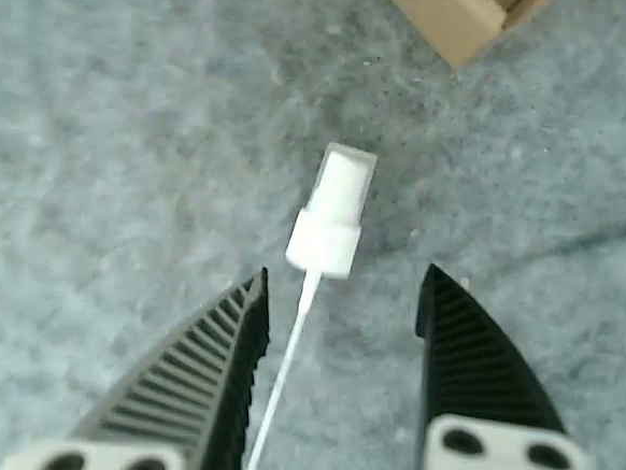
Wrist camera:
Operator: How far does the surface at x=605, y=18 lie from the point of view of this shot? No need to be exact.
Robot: The range from the camera to the surface at x=605, y=18 is 153 mm.
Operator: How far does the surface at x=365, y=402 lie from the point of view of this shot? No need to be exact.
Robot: The range from the camera to the surface at x=365, y=402 is 184 mm.
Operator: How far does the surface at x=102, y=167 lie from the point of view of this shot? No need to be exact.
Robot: The range from the camera to the surface at x=102, y=167 is 180 mm.
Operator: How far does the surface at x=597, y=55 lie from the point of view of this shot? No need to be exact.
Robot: The range from the camera to the surface at x=597, y=55 is 155 mm.
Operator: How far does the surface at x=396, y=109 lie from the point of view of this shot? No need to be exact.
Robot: The range from the camera to the surface at x=396, y=109 is 165 mm.
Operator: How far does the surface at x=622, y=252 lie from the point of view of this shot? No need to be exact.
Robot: The range from the camera to the surface at x=622, y=252 is 164 mm.
